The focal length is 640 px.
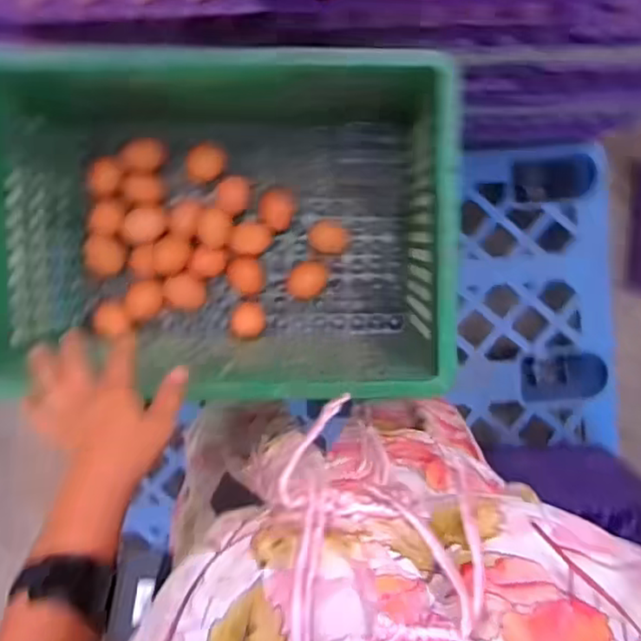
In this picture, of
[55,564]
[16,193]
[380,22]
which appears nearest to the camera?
[55,564]

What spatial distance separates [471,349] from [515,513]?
1070mm

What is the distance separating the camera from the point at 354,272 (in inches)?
32.90

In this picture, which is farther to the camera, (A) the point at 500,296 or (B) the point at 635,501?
(A) the point at 500,296

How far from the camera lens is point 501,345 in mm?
1373

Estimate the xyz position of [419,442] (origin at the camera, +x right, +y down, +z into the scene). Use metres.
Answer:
(0.093, 0.112, 0.604)

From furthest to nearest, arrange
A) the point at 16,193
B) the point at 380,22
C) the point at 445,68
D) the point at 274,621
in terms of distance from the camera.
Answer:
the point at 16,193 > the point at 380,22 > the point at 445,68 > the point at 274,621

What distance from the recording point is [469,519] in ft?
1.074

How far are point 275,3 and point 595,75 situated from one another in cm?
49.1

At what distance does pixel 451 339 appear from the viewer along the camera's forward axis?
0.583 meters

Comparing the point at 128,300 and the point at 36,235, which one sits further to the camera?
the point at 128,300

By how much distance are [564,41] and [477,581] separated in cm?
60.5

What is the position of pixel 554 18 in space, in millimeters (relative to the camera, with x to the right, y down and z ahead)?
(230, -296, 603)

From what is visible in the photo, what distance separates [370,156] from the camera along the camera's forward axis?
2.606 ft

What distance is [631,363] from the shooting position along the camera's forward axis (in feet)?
4.926

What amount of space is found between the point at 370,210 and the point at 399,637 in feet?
2.006

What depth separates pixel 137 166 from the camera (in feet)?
2.581

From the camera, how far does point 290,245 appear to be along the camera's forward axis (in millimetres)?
826

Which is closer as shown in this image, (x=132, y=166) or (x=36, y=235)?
(x=36, y=235)

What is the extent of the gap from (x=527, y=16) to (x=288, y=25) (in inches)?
9.31

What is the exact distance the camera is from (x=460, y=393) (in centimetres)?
136.1

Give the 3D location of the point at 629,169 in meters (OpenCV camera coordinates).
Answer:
(0.700, -0.342, 1.407)

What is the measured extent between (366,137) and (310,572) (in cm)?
59.5
